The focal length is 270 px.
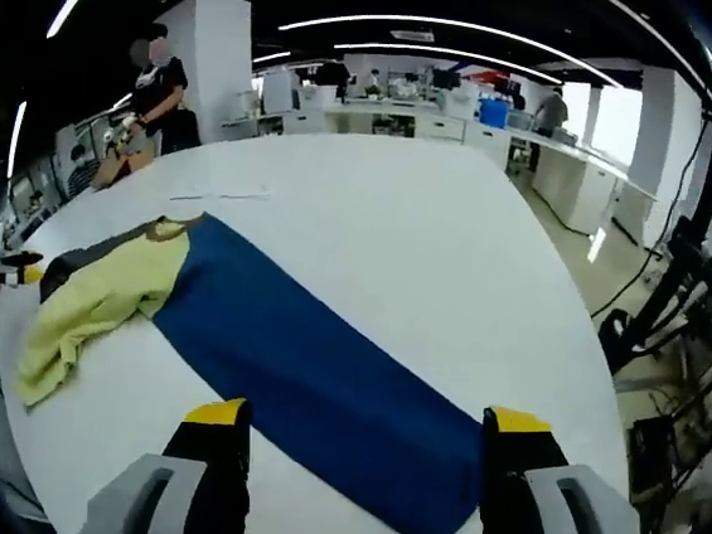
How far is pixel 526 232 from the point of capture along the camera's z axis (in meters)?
0.328

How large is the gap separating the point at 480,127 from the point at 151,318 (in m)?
2.316

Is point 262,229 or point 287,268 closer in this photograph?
point 287,268

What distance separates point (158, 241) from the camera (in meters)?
0.332

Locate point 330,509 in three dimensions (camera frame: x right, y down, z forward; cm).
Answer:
(-1.5, 13.6, 10.4)

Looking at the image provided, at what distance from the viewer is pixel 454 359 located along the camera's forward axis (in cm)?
18.3

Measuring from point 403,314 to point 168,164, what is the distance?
3.652 ft

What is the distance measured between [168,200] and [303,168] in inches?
12.54

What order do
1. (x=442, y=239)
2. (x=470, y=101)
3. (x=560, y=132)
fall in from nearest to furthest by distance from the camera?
(x=442, y=239), (x=470, y=101), (x=560, y=132)

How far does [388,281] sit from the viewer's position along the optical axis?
0.837ft

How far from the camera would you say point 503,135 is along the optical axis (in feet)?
5.776

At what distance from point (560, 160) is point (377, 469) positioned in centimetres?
309.2

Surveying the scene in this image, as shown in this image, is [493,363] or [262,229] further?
[262,229]

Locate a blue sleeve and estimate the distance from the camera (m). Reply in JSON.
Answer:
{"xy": [313, 388], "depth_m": 0.166}

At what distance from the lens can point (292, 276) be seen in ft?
0.865

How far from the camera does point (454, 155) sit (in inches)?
24.72

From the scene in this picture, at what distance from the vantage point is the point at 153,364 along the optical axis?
175 millimetres

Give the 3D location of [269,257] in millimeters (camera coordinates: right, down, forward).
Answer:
(-98, -11, 291)
